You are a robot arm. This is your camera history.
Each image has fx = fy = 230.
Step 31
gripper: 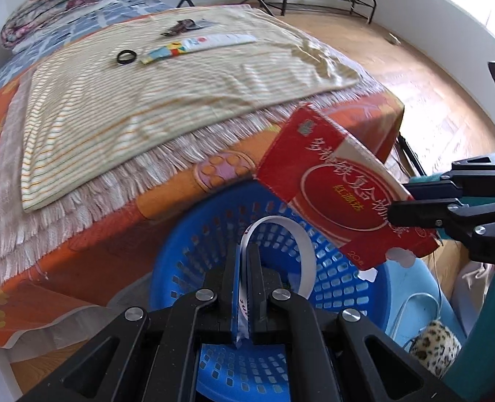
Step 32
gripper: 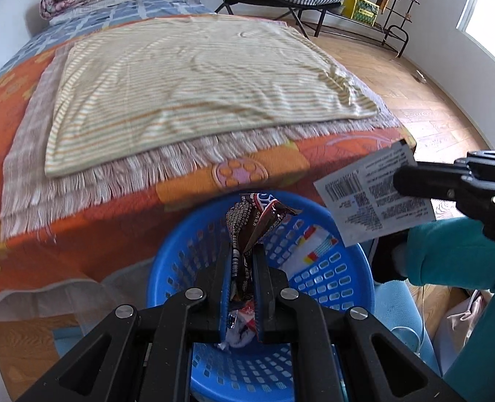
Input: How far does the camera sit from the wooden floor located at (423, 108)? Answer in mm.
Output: 1163 mm
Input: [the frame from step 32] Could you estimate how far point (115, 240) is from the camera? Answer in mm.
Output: 205 mm
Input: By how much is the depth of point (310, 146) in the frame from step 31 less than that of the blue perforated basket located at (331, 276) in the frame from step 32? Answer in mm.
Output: 136 mm
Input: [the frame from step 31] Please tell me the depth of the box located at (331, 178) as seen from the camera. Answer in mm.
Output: 149 mm
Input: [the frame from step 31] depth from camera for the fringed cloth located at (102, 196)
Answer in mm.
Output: 167 mm
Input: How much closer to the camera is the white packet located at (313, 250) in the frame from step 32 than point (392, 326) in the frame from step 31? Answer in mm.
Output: 95 mm
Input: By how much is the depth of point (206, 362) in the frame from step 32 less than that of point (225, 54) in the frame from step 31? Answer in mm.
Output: 57 mm
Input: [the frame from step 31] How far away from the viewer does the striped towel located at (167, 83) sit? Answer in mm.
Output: 235 mm
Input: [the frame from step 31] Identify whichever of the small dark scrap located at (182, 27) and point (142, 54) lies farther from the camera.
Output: The small dark scrap located at (182, 27)
